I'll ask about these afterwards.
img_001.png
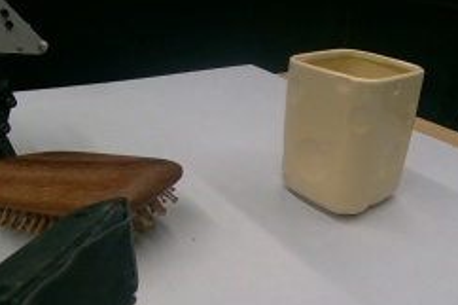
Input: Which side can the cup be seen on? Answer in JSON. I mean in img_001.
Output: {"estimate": "right"}
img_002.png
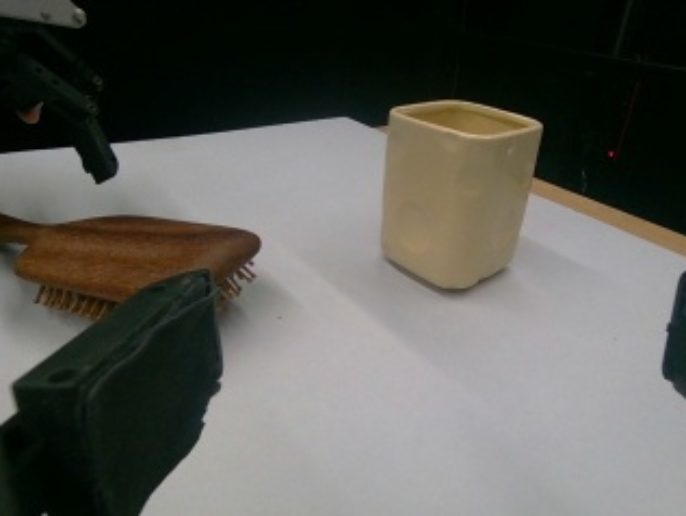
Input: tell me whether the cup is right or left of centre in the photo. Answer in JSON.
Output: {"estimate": "right"}
